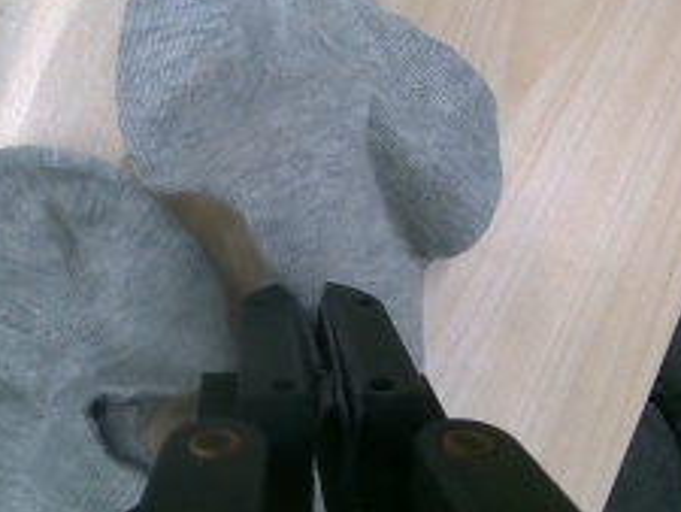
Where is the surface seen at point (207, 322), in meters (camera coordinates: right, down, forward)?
(-0.027, 0.014, 0.132)

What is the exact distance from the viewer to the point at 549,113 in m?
0.185

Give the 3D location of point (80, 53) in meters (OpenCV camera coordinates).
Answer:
(-0.059, -0.046, 0.144)

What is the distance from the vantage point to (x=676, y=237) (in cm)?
19.8

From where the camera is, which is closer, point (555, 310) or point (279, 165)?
point (279, 165)

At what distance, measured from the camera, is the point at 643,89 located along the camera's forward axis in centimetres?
19.6

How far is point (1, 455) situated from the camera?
0.125 metres

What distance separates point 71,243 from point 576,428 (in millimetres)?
139

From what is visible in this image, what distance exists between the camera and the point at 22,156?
12.3 centimetres

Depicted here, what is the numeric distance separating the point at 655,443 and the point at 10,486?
11.76 inches

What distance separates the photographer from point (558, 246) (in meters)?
0.185

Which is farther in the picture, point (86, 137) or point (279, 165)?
point (86, 137)

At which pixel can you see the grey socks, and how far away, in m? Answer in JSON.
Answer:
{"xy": [55, 389], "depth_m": 0.130}

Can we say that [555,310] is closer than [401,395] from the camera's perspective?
No

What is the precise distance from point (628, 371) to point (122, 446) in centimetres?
14.4

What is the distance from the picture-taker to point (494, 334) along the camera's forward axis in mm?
177

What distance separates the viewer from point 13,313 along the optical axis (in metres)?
0.131

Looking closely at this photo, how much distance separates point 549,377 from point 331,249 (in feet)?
0.280
